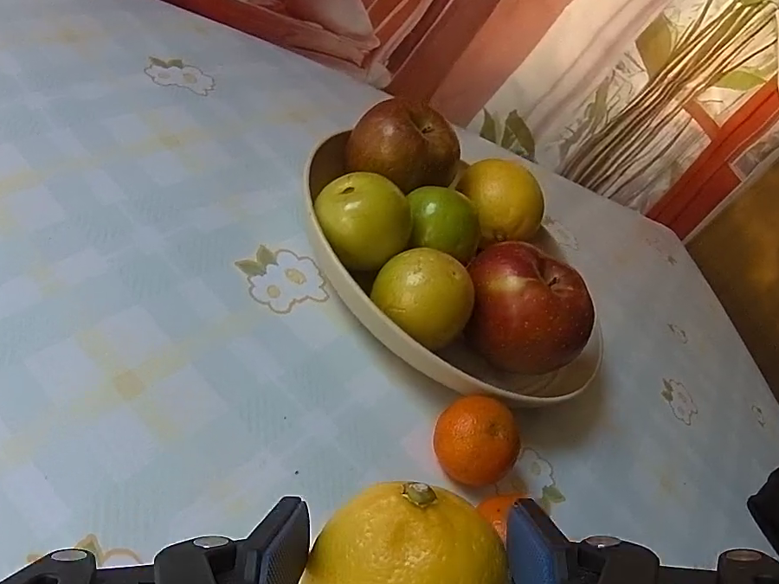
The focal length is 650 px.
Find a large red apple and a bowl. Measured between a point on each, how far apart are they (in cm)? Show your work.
Large red apple: pixel (535, 311), depth ≈ 29.2 cm
Bowl: pixel (323, 171), depth ≈ 32.2 cm
Gap in the image plane ≈ 12.6 cm
Depth gap = 32.2 − 29.2 = 3.0 cm
Straight-line distance = √(gap in the image plane² + depth gap²) = √(12.6² + 3.0²) = 13.0 cm
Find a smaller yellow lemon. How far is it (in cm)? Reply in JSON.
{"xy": [505, 195], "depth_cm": 36.5}
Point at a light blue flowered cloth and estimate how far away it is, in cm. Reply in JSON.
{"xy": [29, 308], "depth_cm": 20.6}
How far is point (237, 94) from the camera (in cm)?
36.5
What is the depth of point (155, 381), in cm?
22.1
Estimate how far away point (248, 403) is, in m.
0.239
